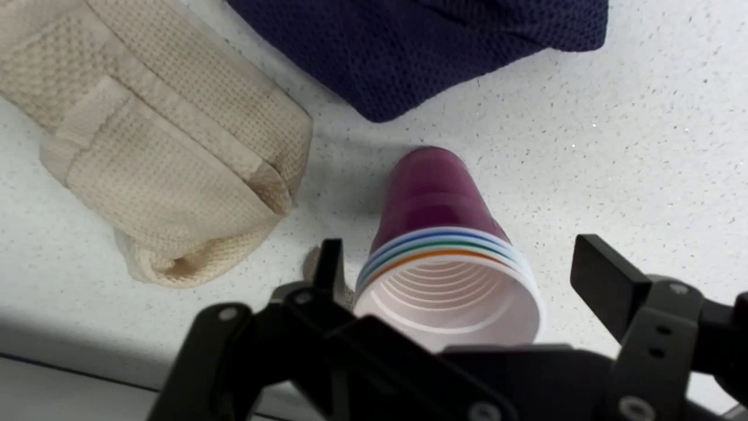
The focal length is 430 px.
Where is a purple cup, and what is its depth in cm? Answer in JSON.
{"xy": [432, 199], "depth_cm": 22.7}
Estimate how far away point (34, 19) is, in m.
0.234
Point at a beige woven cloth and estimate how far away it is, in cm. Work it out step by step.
Position in the image: (175, 148)
Edges: (58, 179), (227, 45)
Size in the image = sqrt((227 - 58)**2 + (179 - 45)**2) = 216 px
Real size ~ 12.9 cm
Distance = focal length * real size / size in the image = 430 * 12.9 / 216 = 25.7 cm
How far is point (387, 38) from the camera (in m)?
0.234
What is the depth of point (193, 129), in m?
0.279
